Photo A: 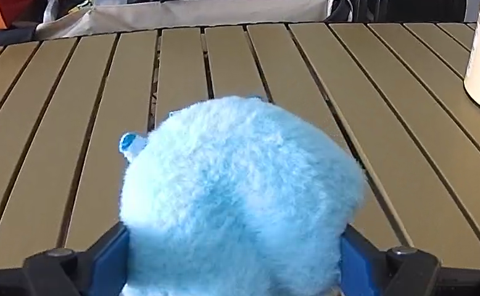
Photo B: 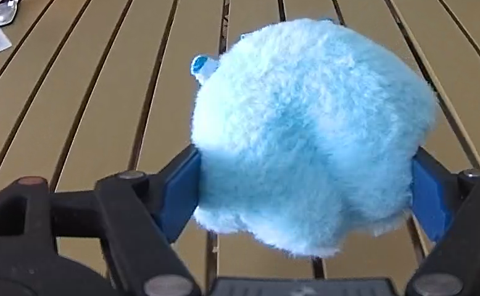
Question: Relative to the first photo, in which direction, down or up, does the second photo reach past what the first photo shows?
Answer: Down.

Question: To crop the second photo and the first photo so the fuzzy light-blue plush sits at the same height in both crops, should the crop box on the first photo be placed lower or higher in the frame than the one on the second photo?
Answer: Lower.

